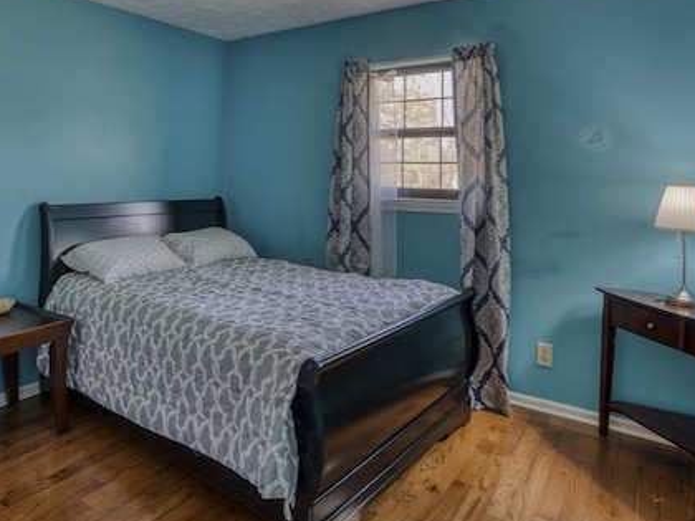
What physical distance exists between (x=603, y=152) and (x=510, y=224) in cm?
61

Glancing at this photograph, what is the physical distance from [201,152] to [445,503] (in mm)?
3022

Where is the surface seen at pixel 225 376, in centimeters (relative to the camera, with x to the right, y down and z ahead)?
(-48, 45, 202)

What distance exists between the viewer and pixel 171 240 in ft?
11.5

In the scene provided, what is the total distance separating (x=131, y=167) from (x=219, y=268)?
1002 mm

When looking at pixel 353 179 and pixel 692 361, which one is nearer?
pixel 692 361

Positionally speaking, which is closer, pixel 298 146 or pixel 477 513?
pixel 477 513

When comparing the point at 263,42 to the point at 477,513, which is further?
the point at 263,42

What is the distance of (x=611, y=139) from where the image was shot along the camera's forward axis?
2907mm

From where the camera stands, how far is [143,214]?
3.51 meters

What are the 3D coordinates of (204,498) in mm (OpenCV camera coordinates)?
(-611, 1001, 2214)

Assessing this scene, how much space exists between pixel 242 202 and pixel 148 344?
2105 mm

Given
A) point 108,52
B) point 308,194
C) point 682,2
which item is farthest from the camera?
point 308,194

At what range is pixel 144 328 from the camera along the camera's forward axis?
7.76ft

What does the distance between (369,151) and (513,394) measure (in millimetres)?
1754

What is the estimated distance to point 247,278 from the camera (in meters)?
3.08

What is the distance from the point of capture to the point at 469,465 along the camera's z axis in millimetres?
2619

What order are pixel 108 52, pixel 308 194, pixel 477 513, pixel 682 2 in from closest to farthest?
pixel 477 513 → pixel 682 2 → pixel 108 52 → pixel 308 194

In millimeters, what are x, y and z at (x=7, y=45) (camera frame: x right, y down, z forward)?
(-1935, -1224, 2683)

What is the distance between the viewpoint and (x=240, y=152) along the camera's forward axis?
421 centimetres

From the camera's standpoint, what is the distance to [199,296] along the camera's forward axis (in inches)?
102

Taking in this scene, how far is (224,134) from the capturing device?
14.0 ft

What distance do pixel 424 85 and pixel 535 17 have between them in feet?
2.43
